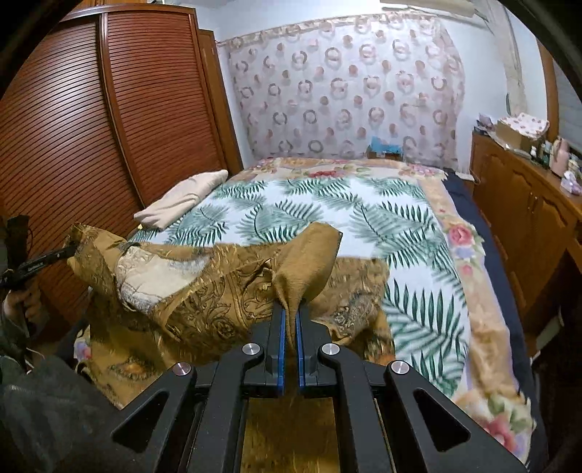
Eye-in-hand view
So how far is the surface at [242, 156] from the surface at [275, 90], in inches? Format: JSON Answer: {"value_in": 34.2}
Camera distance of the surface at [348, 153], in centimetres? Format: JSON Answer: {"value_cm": 203.1}
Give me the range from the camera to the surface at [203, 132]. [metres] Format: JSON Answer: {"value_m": 1.238}
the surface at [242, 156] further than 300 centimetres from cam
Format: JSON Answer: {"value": false}
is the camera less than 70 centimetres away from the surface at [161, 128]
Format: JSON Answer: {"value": false}
